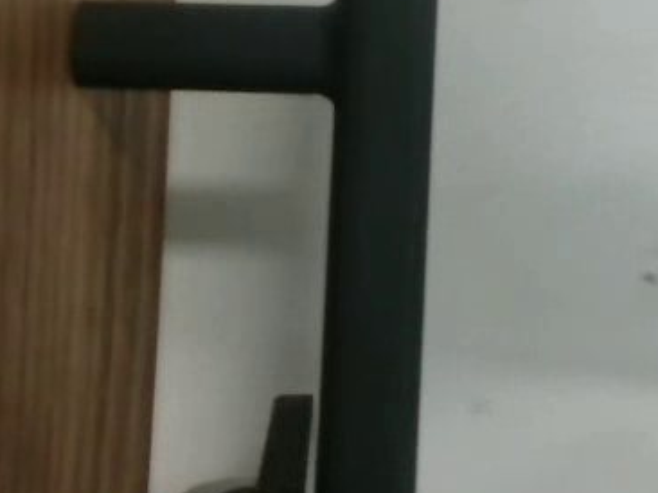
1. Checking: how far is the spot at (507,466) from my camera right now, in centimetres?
about 23 centimetres
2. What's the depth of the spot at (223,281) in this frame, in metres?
about 0.24 metres
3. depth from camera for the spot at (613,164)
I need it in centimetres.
about 23 centimetres
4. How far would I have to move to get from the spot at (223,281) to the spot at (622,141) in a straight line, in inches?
about 4 inches
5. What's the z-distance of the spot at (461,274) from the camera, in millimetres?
about 236 millimetres
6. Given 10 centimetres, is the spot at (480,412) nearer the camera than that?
no
